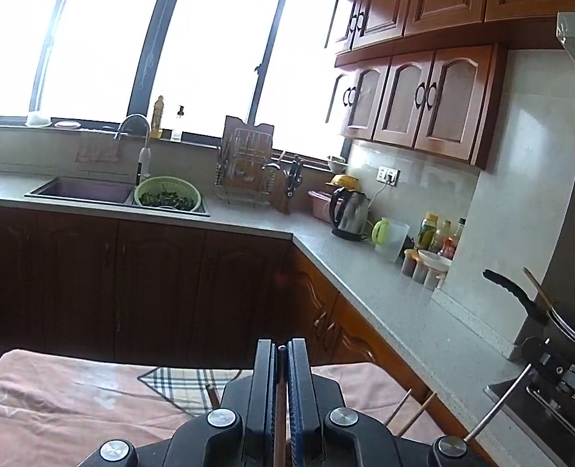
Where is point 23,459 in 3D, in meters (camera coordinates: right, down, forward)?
(-0.346, 0.287, 0.285)

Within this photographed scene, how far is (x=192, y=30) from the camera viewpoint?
1.724 meters

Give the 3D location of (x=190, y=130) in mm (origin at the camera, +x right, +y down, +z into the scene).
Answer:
(-546, -596, 1887)

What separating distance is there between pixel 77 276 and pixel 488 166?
158.3 cm

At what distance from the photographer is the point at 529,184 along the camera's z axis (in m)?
0.803

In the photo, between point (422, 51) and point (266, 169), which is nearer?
point (422, 51)

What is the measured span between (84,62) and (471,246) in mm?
2068

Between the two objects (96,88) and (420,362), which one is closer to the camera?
(420,362)

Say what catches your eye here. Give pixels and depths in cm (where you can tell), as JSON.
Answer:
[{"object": "pink cloth", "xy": [61, 417], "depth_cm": 38.4}, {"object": "pale wooden chopstick", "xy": [277, 466]}]

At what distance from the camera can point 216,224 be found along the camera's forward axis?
1391mm

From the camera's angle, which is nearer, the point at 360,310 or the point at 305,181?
the point at 360,310

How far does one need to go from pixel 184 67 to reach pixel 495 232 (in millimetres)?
1752

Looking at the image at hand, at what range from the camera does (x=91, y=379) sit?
482 millimetres

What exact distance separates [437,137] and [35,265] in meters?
1.647

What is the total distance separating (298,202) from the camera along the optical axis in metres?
2.047

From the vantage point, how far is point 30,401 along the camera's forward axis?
0.383 meters

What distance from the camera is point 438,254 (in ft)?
4.216

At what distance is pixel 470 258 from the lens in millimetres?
1019
